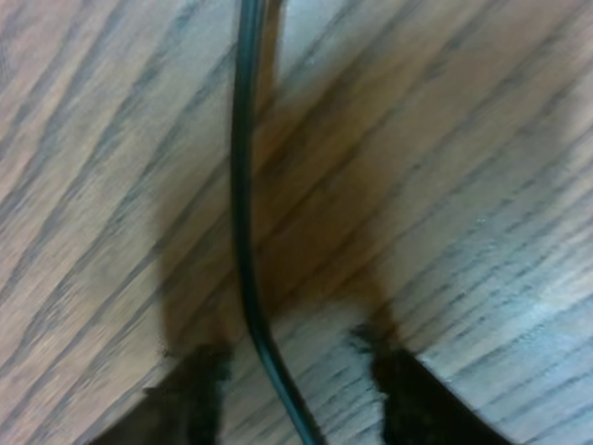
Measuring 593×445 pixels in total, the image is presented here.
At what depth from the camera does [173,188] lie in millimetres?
90

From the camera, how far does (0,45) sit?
85mm

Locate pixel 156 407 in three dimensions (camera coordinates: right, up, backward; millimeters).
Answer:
(-22, -29, -64)

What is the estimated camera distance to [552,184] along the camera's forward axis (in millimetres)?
80

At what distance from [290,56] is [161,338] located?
7.3cm

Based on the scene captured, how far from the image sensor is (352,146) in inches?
3.25

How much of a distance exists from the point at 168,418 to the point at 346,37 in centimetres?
7.3

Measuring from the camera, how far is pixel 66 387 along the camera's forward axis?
10.9 centimetres

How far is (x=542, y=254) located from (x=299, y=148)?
0.057m

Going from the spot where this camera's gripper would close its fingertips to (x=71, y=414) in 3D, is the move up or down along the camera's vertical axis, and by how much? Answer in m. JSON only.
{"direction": "down", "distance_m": 0.019}

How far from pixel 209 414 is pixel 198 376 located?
10 mm

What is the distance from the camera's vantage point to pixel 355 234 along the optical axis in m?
0.088

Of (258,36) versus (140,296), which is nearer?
(258,36)

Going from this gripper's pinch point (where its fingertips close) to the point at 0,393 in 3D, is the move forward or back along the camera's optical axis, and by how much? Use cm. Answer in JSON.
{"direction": "forward", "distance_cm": 1.7}

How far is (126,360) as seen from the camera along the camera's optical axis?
0.104 m

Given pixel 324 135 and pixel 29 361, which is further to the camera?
pixel 29 361

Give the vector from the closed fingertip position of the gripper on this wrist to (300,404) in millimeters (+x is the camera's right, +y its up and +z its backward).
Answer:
(-2, -12, -8)

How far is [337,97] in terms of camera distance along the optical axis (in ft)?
0.262

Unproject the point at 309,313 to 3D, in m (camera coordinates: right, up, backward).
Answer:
(0.003, -0.021, -0.095)

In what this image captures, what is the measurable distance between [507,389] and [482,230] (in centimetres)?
4.2

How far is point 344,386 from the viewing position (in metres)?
0.100

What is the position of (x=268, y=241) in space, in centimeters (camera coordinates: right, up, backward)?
(-0.6, -0.4, -9.1)

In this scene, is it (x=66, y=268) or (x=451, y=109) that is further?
(x=66, y=268)

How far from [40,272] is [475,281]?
4.06 inches

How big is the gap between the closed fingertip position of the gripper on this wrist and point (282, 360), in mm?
8
